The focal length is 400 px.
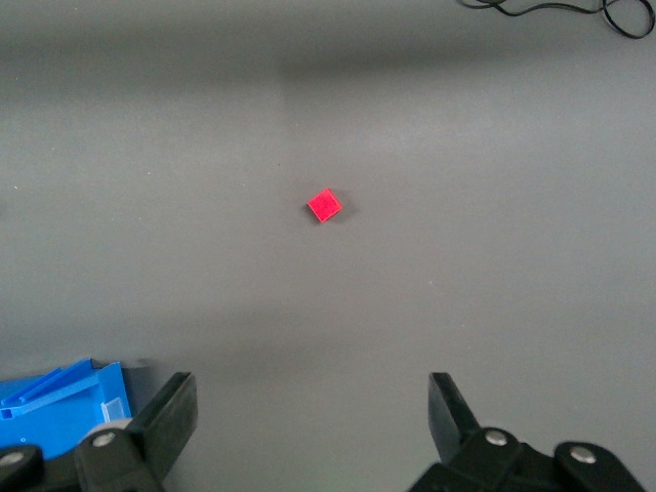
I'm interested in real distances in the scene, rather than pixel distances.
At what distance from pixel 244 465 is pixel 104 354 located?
296 mm

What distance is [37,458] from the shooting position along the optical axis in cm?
9.8

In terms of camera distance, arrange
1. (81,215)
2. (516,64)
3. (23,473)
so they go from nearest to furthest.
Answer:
(23,473)
(516,64)
(81,215)

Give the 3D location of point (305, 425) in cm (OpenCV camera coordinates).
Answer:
(-4.0, 29.2, 64.7)

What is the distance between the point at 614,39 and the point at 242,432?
2.679ft

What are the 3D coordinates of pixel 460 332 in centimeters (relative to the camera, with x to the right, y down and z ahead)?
(20.4, 13.3, 62.1)

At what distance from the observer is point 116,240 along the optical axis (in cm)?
61.6

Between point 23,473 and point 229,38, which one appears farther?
point 229,38

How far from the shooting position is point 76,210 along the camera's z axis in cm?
61.1

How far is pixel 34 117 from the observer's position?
0.593 meters

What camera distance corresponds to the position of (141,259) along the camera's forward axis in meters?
0.619

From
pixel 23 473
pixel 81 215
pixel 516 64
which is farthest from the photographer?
pixel 81 215

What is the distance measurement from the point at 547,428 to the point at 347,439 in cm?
32.5

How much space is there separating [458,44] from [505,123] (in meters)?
0.132

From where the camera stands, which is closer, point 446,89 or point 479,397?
point 446,89

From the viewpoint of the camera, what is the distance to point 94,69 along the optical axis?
0.580 metres

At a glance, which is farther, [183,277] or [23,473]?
[183,277]

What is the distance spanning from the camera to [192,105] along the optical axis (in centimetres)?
58.4

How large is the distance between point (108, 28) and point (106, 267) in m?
0.356

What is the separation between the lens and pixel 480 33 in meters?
0.560

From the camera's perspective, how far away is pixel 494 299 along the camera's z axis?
2.010 ft

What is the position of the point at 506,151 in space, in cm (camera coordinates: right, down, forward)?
(25.9, -14.2, 58.1)

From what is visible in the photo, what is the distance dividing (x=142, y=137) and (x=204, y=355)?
350 millimetres
